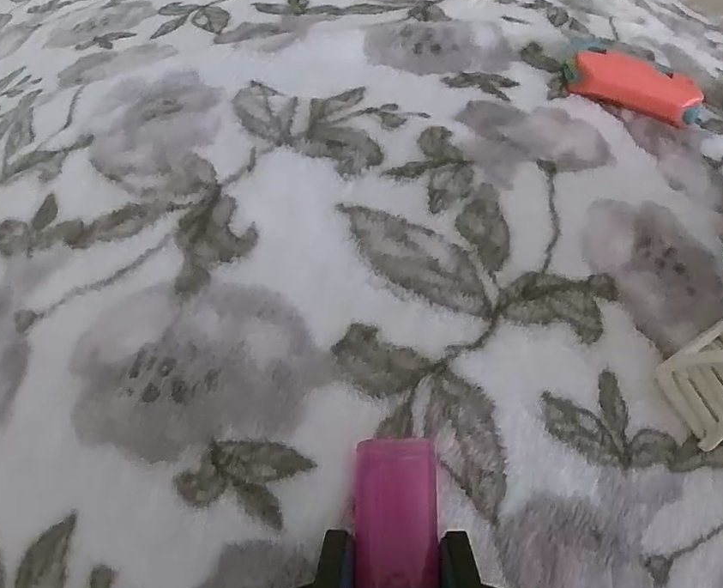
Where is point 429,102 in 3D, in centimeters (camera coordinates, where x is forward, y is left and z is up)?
(21.1, -2.7, 8.2)

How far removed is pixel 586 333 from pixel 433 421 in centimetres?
5.7

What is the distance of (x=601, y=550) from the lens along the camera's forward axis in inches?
4.50

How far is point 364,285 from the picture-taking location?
0.16 metres

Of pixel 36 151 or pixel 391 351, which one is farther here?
pixel 36 151

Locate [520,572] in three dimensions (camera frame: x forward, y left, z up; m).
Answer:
(0.111, -0.039, -0.067)

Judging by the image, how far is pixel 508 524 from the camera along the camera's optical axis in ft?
0.39

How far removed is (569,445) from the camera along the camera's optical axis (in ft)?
0.43

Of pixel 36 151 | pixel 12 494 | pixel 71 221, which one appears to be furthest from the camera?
pixel 36 151

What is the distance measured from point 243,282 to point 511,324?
8.1 centimetres

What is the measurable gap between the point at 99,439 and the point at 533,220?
0.503 feet

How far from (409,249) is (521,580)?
102 mm

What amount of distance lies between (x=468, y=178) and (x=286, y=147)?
67mm

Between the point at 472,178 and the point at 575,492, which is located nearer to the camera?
the point at 575,492

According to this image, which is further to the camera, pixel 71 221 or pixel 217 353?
pixel 71 221

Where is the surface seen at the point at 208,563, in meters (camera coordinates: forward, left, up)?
(0.111, 0.038, -0.063)

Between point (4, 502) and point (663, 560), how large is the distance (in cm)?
18.6

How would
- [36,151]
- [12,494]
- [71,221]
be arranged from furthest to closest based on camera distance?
[36,151], [71,221], [12,494]

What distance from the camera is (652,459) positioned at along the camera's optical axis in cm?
12.9

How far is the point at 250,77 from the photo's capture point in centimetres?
21.9

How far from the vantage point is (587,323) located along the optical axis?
0.15 metres

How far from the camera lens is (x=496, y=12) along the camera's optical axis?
272 mm

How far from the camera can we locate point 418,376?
14.1 centimetres
